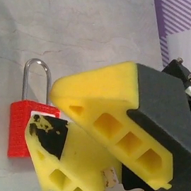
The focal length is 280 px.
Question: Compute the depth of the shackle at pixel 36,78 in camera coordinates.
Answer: About 269 mm.

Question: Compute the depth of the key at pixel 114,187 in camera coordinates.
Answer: About 137 mm.

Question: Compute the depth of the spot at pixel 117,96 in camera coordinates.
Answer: About 106 mm.

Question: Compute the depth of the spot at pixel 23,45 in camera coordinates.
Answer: About 264 mm.

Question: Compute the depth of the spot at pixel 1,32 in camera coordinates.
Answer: About 247 mm.

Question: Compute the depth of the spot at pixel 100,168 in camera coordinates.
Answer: About 143 mm.

